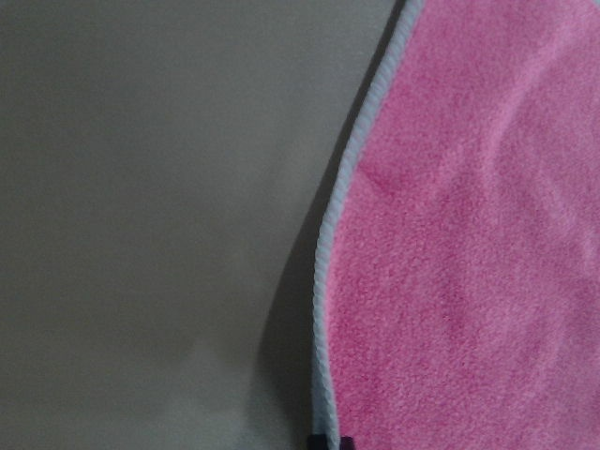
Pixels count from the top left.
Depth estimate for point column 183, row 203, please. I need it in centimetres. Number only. 16.1
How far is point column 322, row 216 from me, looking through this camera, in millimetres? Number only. 181
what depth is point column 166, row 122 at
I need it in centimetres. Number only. 15.6
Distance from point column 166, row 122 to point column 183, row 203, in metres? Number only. 0.028
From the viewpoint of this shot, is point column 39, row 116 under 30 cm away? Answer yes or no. yes
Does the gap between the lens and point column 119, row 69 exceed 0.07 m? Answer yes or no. yes
